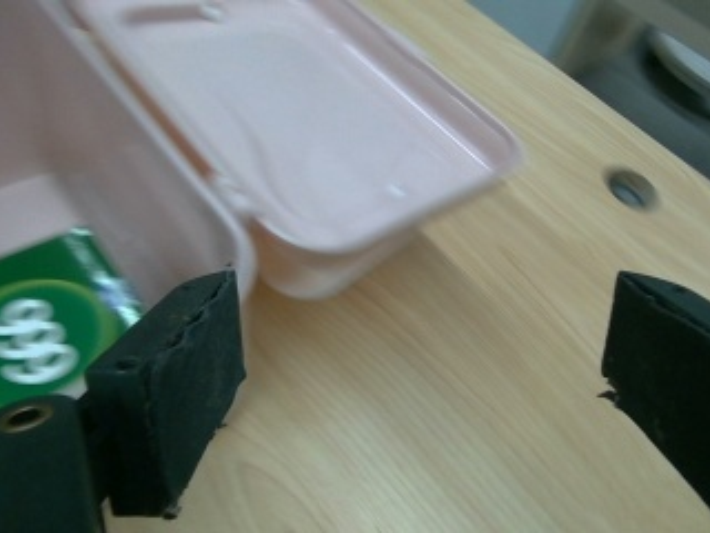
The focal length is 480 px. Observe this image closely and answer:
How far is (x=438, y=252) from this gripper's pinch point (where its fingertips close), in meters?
0.23

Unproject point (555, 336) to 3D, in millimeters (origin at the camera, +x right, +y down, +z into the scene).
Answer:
(134, 47, 314)

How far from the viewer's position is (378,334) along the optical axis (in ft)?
0.97

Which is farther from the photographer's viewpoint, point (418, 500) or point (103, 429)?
point (418, 500)

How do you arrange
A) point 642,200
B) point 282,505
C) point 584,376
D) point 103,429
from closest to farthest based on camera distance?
point 103,429 → point 282,505 → point 584,376 → point 642,200

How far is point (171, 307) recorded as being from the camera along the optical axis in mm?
82

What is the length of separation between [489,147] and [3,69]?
0.27 metres

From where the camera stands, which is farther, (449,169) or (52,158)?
(52,158)

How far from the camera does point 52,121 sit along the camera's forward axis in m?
0.30

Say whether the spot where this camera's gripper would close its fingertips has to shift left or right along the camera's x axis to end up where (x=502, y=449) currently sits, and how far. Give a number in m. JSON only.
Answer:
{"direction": "right", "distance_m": 0.068}

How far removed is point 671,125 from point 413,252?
1.68 metres

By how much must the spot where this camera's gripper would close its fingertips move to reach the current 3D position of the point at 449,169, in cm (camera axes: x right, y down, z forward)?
(3.8, -6.0, 15.5)

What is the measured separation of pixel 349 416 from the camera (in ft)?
0.87

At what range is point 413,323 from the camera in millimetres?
303

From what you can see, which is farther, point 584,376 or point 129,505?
point 584,376

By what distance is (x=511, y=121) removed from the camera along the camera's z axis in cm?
44.0

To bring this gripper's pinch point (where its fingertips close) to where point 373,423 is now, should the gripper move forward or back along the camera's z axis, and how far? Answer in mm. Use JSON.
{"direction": "forward", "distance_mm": 152}

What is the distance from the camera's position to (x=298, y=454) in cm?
25.0

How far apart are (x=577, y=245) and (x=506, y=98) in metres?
0.18

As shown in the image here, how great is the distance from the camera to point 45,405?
0.06m

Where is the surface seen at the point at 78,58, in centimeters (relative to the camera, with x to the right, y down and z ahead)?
(-13.3, -10.1, 24.0)

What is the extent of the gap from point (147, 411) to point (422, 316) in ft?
0.83

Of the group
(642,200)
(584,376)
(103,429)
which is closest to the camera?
(103,429)

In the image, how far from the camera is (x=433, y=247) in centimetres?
34.0

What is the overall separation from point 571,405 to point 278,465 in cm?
17.7

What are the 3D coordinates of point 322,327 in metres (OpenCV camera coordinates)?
(-0.019, 0.037, 0.292)

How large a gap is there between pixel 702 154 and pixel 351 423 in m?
1.75
